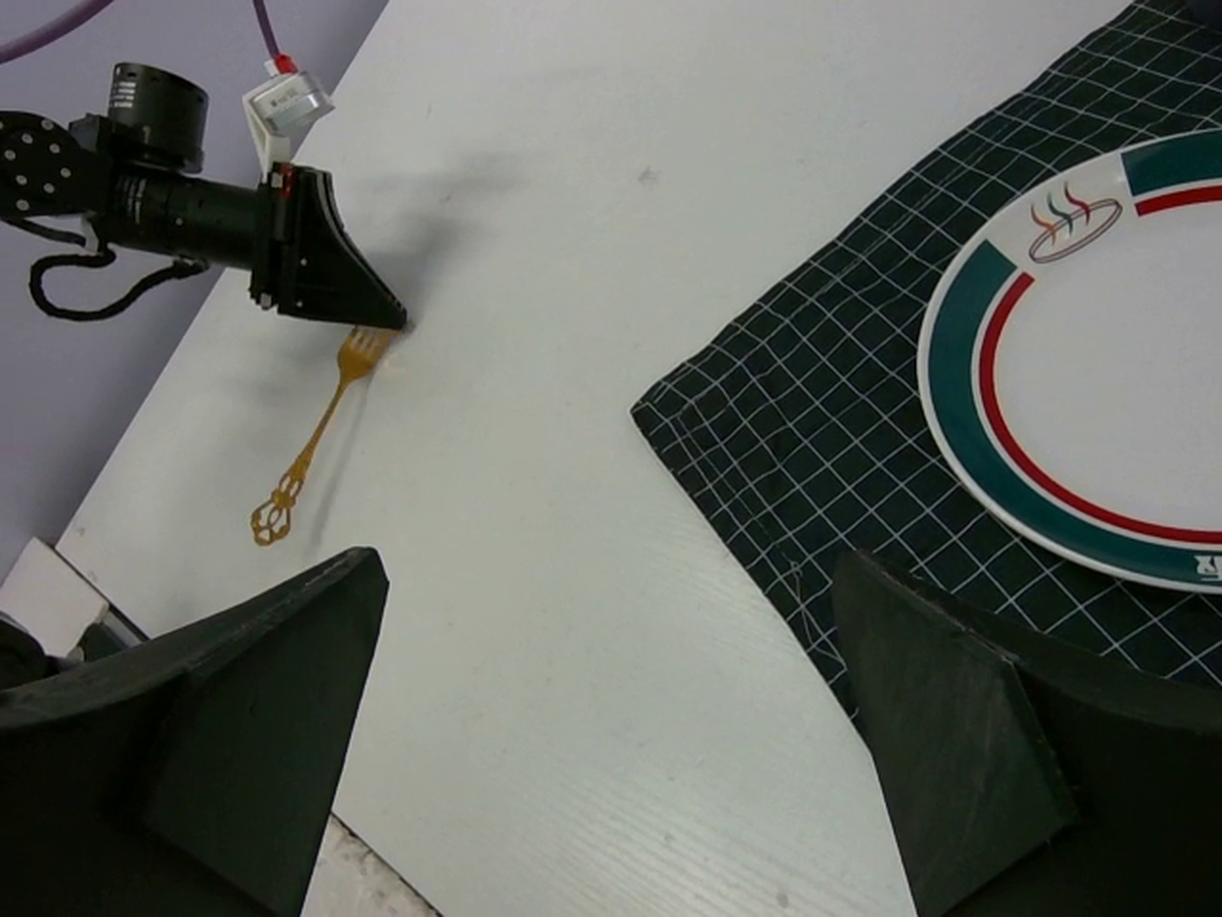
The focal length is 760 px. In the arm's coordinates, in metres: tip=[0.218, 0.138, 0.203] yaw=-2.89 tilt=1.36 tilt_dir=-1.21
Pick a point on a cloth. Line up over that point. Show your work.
Cloth: pixel (841, 440)
Where the gripper would land: (849, 708)
Offset right in the image ≈ 0.014 m
Offset up in the image ≈ 0.120 m
Image right, in the arm's axes = (cos(yaw), sin(yaw)) = (cos(-2.89), sin(-2.89)) = (-0.969, -0.249)
Image up, in the arm's axes = (-sin(yaw), cos(yaw)) = (0.249, -0.969)
Move = offset right · image right + offset up · image up = 0.014 · (-0.969, -0.249) + 0.120 · (0.249, -0.969) = (0.016, -0.120) m
Target = tip + move = (0.218, 0.138) + (0.016, -0.120) = (0.234, 0.018) m
Length of the move = √(0.016² + (-0.120)²) = 0.121 m
Lined up before the move (within 0.02 m)? 0.121 ≥ 0.02, so no
